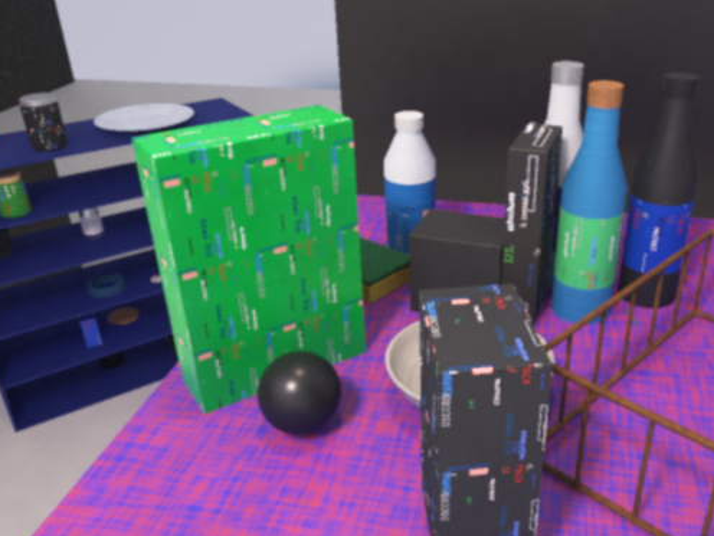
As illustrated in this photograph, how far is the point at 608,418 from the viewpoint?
570mm

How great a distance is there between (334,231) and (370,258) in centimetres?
18.8

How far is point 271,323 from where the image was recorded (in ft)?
2.00

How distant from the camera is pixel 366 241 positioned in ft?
2.71

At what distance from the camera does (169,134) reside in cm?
55.2

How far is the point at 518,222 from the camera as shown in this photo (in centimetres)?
65.2

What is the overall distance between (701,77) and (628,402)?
2.309 feet

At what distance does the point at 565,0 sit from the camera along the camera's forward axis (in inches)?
38.20

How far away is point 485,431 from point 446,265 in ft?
1.07

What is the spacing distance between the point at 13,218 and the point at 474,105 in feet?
4.34

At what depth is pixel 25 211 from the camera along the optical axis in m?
1.89

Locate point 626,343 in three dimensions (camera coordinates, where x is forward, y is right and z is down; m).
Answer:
(0.599, 0.234, 0.066)

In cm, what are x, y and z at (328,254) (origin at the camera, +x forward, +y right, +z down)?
(61.0, -2.3, -1.2)

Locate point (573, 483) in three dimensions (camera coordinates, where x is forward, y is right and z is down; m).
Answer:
(0.502, 0.157, 0.156)

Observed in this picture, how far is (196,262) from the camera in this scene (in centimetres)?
55.2

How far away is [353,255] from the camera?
24.55 inches
